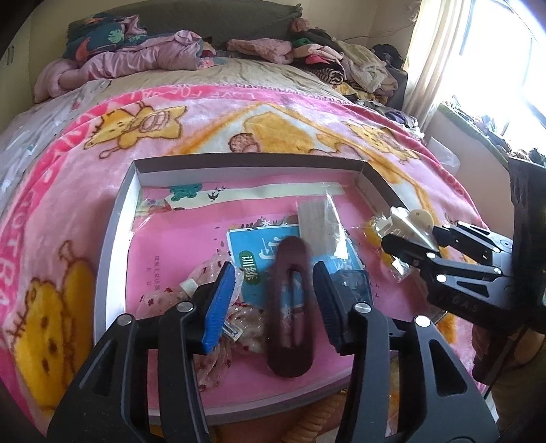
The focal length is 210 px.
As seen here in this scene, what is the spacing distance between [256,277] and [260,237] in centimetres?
4.2

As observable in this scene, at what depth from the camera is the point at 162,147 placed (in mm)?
266

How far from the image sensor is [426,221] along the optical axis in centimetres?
15.5

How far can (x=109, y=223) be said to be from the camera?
12.6 centimetres

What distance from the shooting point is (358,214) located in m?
0.247

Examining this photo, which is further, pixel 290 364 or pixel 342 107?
pixel 342 107

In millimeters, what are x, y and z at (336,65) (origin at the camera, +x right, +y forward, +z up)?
(476, 1203, 1125)

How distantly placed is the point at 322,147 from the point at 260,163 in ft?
0.568

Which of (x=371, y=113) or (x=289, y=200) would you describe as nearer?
(x=289, y=200)

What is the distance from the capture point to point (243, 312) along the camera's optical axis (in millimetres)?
122

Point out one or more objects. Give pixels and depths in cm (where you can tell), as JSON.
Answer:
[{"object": "blue printed card", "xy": [252, 248], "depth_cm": 18.2}, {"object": "long dark maroon hair clip", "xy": [288, 307], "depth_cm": 13.2}, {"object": "pale strip", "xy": [317, 225], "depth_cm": 19.9}, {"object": "shallow box", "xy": [239, 160], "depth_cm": 22.6}, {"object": "dark blue clip", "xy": [355, 283], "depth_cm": 15.0}, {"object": "dotted plastic bag", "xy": [211, 272]}]

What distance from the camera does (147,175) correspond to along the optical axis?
0.197 m

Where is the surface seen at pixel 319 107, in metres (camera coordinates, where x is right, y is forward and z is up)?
(0.139, 0.551, 0.324)

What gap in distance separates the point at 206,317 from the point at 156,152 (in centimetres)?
26.7

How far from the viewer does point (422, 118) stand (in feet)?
4.046

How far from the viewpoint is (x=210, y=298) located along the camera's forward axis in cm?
8.4

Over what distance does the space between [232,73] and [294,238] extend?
3.051 ft

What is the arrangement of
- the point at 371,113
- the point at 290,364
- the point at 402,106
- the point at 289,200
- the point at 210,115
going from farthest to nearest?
the point at 402,106 → the point at 371,113 → the point at 210,115 → the point at 289,200 → the point at 290,364
